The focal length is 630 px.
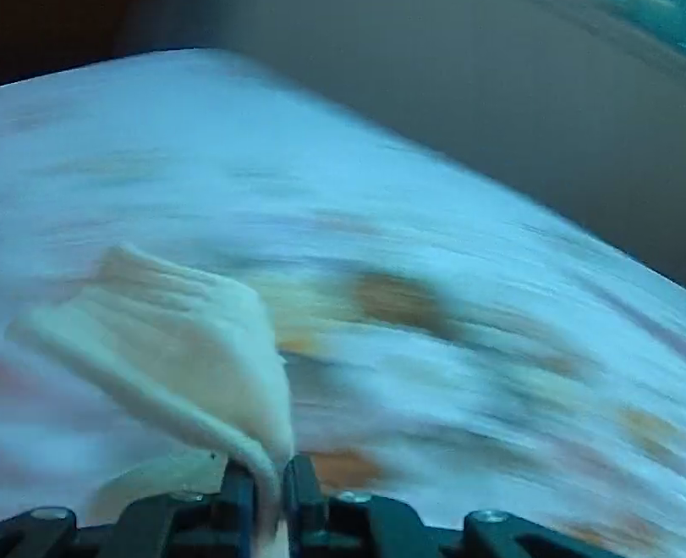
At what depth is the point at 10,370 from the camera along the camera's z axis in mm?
307

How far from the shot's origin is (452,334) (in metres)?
0.53

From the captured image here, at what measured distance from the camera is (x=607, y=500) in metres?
0.41

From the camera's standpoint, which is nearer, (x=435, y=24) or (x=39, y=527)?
(x=39, y=527)

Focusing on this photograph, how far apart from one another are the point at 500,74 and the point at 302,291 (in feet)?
4.54

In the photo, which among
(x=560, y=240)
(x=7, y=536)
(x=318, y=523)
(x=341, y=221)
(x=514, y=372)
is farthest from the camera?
(x=560, y=240)

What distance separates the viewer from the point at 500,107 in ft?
5.54

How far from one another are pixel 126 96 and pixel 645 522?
2.416ft

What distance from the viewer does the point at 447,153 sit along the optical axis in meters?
1.75

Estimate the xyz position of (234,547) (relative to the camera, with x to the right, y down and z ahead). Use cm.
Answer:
(-1.7, 4.4, 9.6)

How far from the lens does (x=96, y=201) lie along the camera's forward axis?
0.50 m

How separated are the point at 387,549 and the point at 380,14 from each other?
1781 mm

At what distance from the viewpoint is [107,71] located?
821 millimetres

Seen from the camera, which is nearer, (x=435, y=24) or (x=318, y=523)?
(x=318, y=523)

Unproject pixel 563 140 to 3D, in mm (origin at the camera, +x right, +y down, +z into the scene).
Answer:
(627, -390, 1674)

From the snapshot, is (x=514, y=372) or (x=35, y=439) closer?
(x=35, y=439)

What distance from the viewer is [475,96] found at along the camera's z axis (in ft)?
5.55

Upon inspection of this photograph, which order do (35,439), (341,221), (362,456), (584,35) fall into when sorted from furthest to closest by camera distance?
(584,35) > (341,221) > (362,456) > (35,439)

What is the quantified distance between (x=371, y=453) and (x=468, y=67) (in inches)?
59.82

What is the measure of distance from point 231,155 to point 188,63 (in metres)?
0.40

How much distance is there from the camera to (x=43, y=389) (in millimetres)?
308

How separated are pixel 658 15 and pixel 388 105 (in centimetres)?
92.3

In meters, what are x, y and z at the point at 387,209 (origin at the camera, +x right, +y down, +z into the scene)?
(0.054, -0.083, 0.752)
